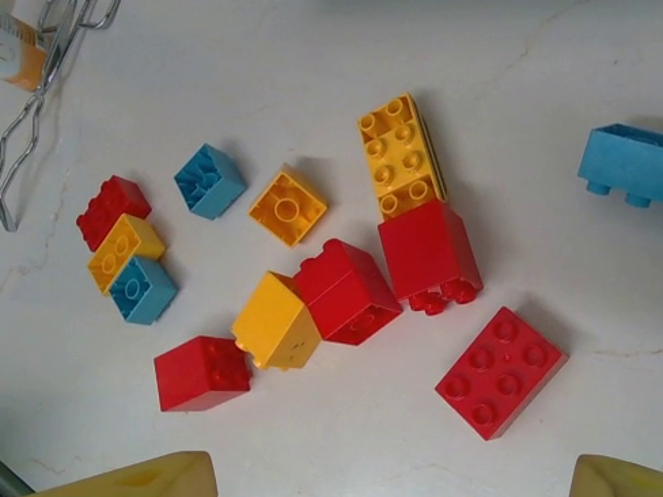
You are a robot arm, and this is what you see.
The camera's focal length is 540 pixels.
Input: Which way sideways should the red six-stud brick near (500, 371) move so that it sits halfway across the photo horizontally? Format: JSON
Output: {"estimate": "left"}
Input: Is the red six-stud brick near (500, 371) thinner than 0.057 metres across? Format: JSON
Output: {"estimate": true}
